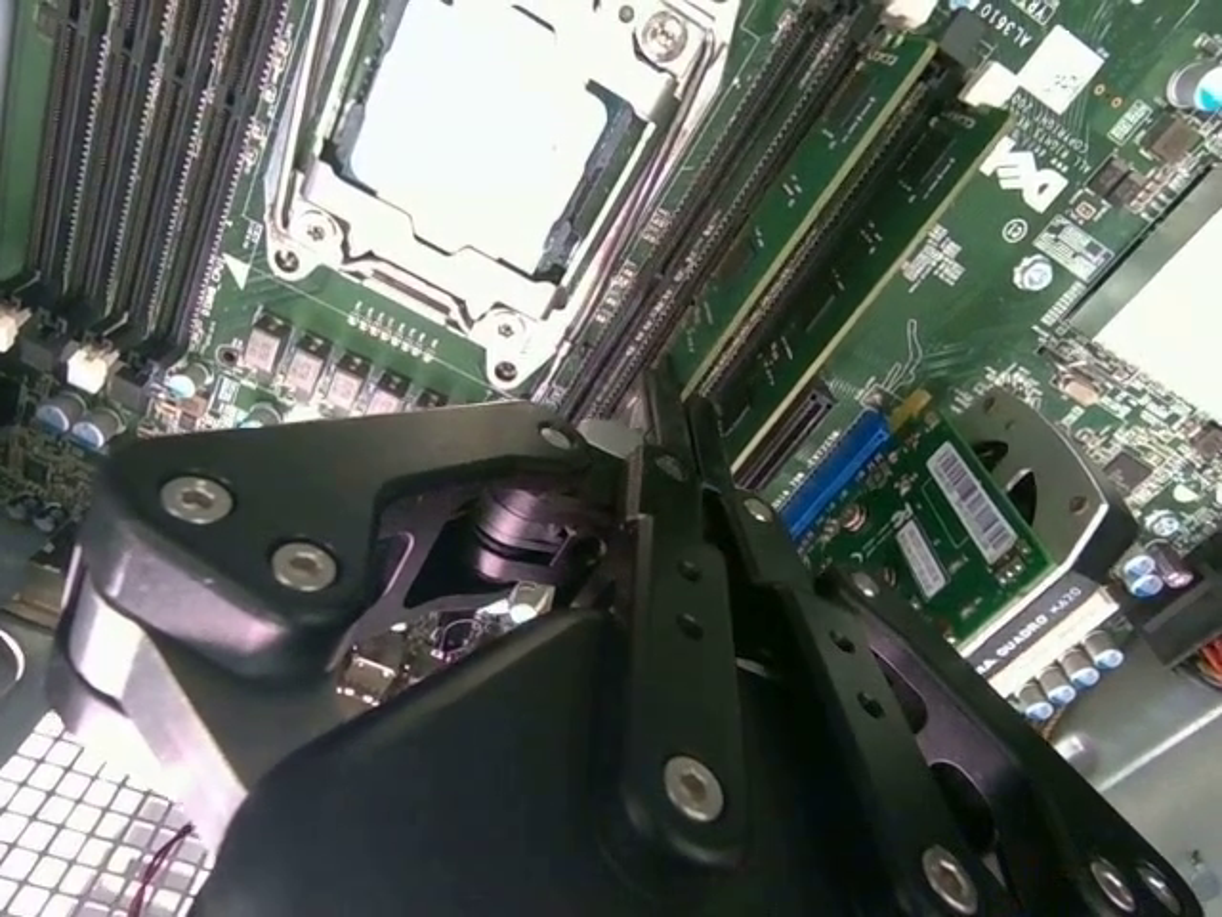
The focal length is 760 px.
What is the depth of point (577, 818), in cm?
6.5
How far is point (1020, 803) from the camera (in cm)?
9.1
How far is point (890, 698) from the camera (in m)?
0.089
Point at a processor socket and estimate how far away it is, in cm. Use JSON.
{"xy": [489, 144], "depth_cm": 15.2}
